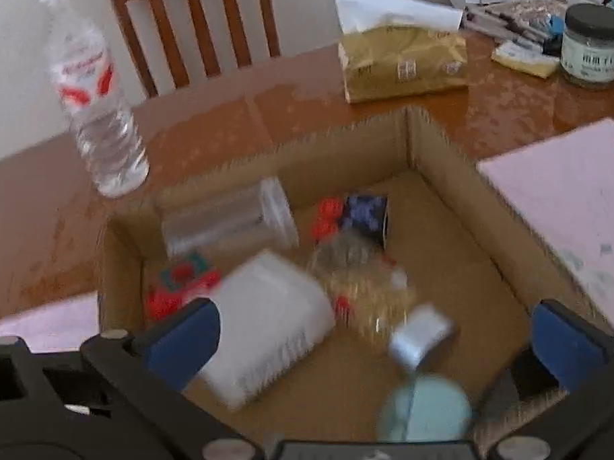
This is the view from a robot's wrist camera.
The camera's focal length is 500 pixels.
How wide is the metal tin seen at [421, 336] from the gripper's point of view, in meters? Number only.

0.022

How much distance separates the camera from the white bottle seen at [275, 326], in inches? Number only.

10.3

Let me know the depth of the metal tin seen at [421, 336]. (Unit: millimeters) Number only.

250

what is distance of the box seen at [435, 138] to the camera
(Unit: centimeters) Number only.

35.6

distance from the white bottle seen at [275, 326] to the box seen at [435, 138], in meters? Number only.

0.175

